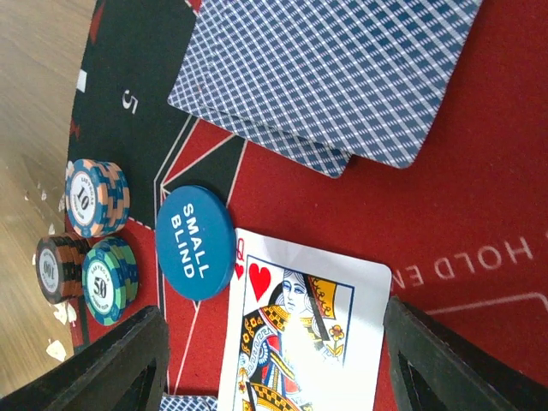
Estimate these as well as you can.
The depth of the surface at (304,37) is 10.2 cm.
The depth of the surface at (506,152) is 7.7 cm.
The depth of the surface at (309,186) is 10.9 cm.
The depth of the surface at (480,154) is 8.0 cm.
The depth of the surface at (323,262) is 10.7 cm.
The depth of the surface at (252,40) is 11.5 cm.
